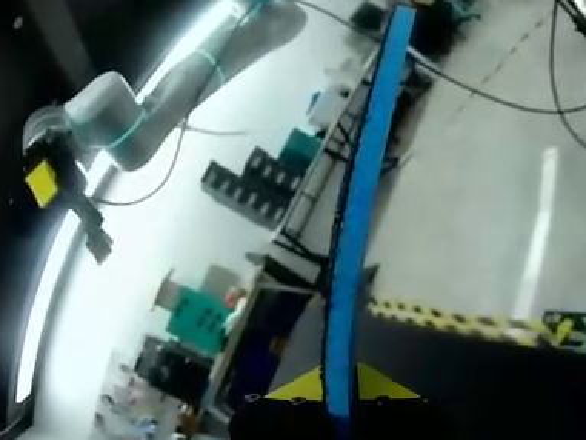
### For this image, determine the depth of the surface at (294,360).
0.67 meters

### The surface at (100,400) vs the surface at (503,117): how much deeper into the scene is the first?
0.84 meters

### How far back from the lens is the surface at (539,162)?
1.22 meters

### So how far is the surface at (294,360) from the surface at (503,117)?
1.92 meters

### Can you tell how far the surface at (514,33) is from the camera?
1.91 meters

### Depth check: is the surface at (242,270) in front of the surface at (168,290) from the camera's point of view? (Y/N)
N

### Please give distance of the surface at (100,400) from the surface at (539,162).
4.02 meters

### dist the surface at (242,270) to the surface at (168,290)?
0.74 meters

